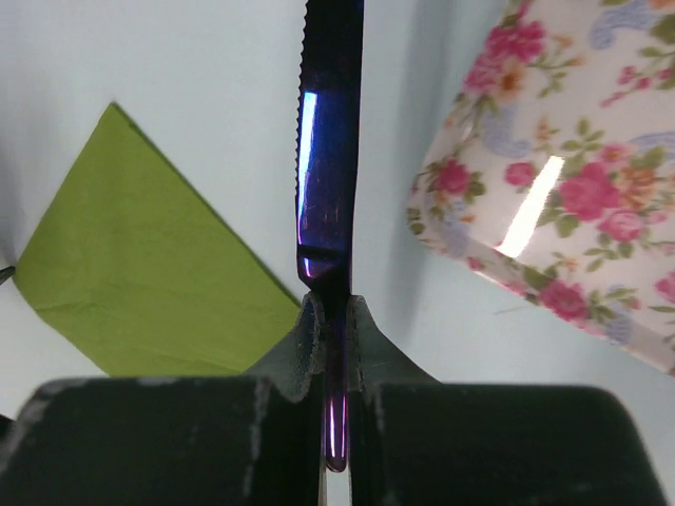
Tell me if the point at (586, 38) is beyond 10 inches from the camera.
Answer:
No.
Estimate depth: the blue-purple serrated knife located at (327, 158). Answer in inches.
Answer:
Approximately 4.9 inches.
